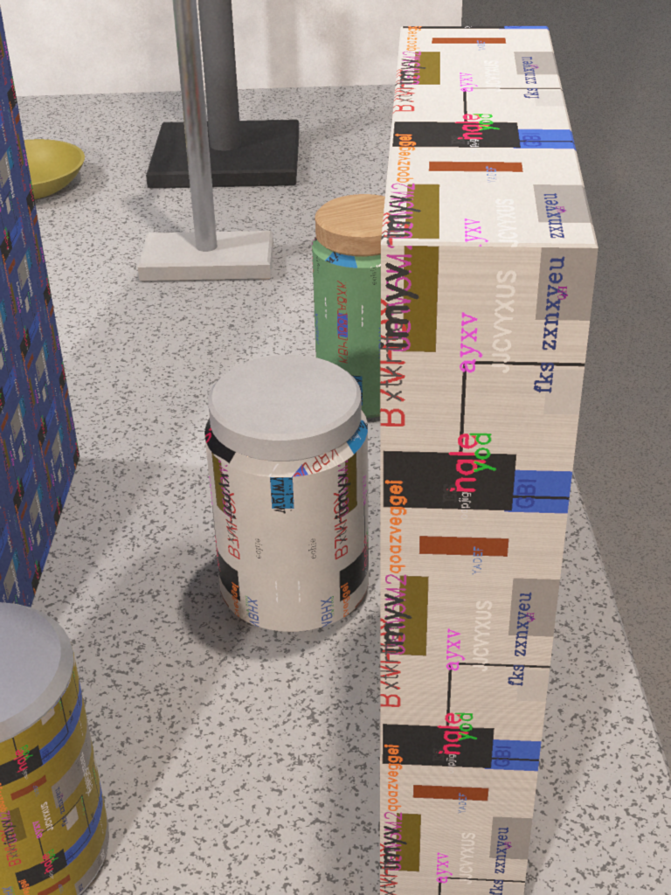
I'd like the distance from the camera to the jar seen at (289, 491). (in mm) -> 549 millimeters.
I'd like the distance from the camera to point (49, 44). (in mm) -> 1213 millimeters.
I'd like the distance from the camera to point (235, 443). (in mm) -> 546 millimeters.
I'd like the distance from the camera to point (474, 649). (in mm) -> 394 millimeters.
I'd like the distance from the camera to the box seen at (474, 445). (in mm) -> 347 millimeters.
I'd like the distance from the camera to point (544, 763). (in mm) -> 538 millimeters.
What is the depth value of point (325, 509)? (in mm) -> 561 millimeters.
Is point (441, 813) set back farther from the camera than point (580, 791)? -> No.
